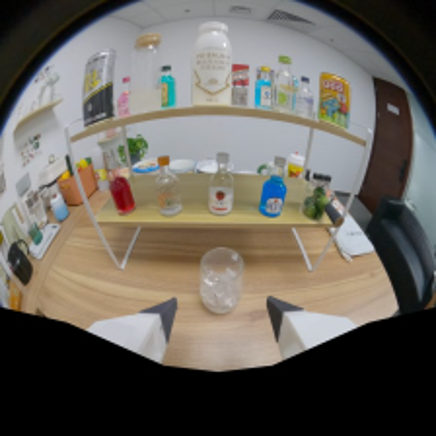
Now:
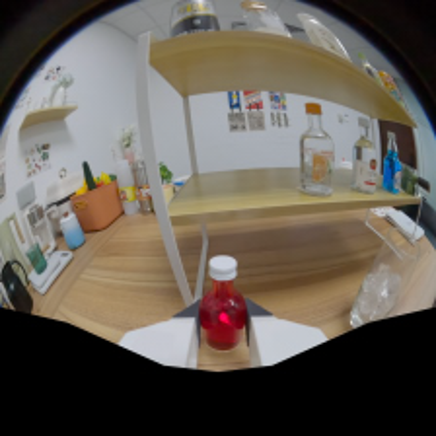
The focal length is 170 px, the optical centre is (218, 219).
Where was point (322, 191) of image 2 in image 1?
[165, 214]
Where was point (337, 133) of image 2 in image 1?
hidden
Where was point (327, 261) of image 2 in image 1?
hidden
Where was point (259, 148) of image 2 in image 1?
[239, 123]
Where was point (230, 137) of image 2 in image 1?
hidden
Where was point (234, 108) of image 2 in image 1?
hidden
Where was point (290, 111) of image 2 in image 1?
hidden
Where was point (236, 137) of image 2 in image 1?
hidden
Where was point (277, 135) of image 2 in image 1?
hidden
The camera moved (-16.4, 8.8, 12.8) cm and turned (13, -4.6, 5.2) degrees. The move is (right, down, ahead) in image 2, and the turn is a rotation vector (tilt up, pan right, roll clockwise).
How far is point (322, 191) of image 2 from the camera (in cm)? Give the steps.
Same point in image 1: (165, 214)
Lens distortion: too large to triangulate
Depth by eye: about 14.4 cm
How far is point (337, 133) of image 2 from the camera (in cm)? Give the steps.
Same point in image 1: hidden, so can't triangulate
Depth by eye: about 161.3 cm
